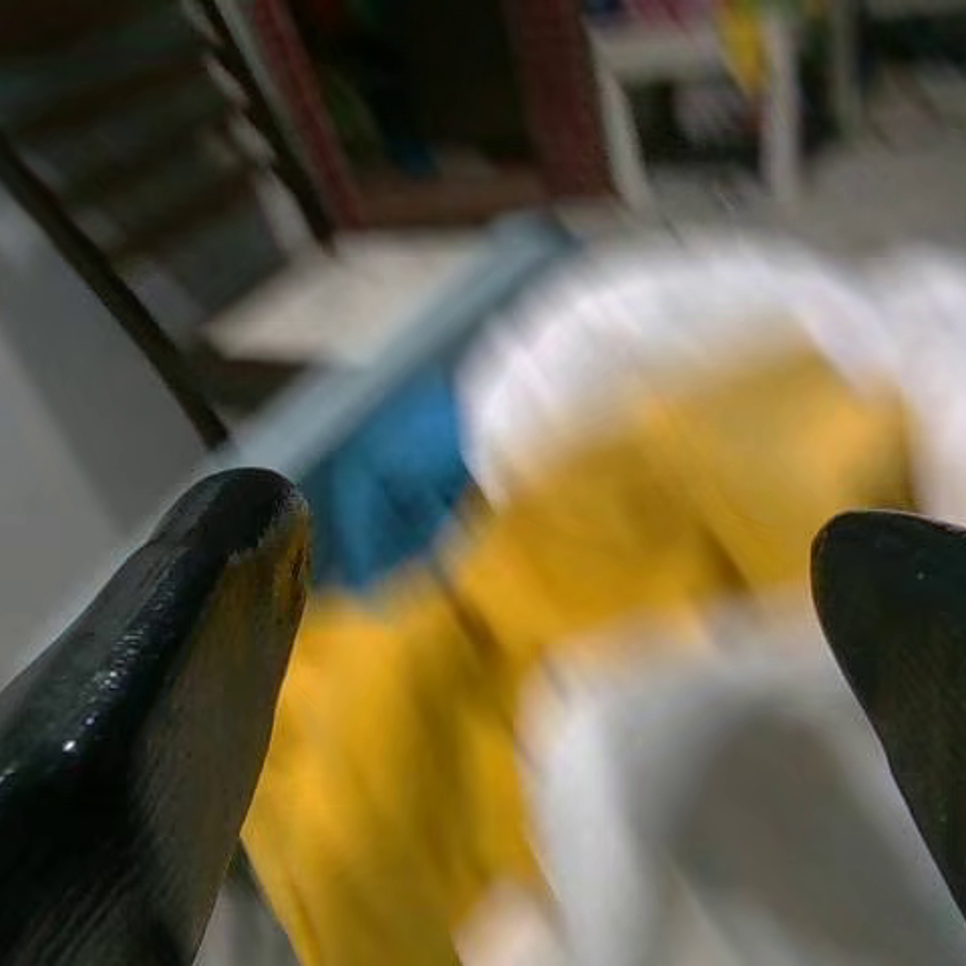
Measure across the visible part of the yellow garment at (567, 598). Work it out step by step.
True size ≈ 21.8 cm
Edge pixels: (270, 901), (809, 353)
Size in the image = sqrt((809 - 270)^2 + (901 - 353)^2) = 769 px
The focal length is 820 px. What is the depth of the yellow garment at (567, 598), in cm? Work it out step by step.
Depth = focal length * true size / size in the image = 820 * 21.8 / 769 = 23.2 cm
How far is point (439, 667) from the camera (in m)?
0.237
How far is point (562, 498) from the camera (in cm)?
23.4
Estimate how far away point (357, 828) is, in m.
0.209
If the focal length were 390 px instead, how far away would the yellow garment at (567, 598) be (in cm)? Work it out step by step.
Depth = focal length * true size / size in the image = 390 * 21.8 / 769 = 11.1 cm
